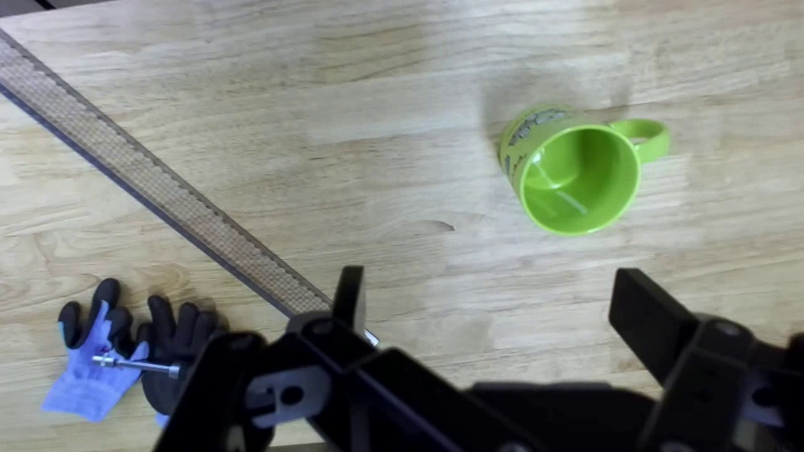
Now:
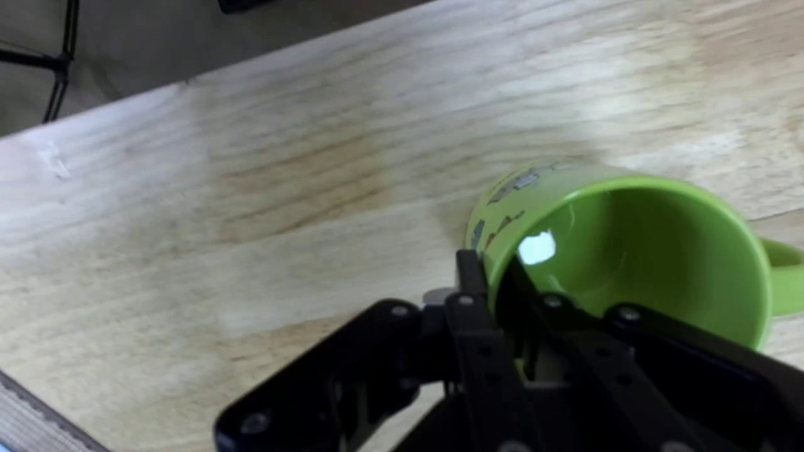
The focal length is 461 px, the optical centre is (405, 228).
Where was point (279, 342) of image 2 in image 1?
[343, 151]
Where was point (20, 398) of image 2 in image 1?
[163, 172]
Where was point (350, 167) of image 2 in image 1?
[404, 44]
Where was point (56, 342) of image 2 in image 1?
[193, 137]
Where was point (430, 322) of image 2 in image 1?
on the gripper
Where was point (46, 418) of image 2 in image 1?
[181, 186]
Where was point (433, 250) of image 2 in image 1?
[446, 103]
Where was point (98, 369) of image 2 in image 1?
[221, 158]
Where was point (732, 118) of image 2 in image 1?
[628, 45]
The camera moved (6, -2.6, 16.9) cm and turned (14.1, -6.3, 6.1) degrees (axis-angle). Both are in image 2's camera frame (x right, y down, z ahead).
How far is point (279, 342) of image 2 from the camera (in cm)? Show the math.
Match in image 1: (343, 151)
Lens distortion: small
Corrected for the turn = (343, 151) rotated by (-14.1, 6.3, -6.1) degrees = (393, 270)
Parallax in x = 393 - 279 = 114 px
Pixels from centre = 393 - 405 = -12 px
Depth = (focal length · move right - pixels from centre · move ahead) / parallax = (461 · 6 - (-12) · 16.9) / 114 = (2766 - (-202.8)) / 114 = 2968.8 / 114 = 26.0 cm
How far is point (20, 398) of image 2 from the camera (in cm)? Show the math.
Match in image 1: (163, 172)
Lens distortion: small
Corrected for the turn = (163, 172) rotated by (-14.1, 6.3, -6.1) degrees = (225, 308)
Parallax in x = 225 - 20 = 205 px
Pixels from centre = 225 - 405 = -180 px
Depth = (focal length · move right - pixels from centre · move ahead) / parallax = (461 · 6 - (-180) · 16.9) / 205 = (2766 - (-3042)) / 205 = 5808 / 205 = 28.3 cm
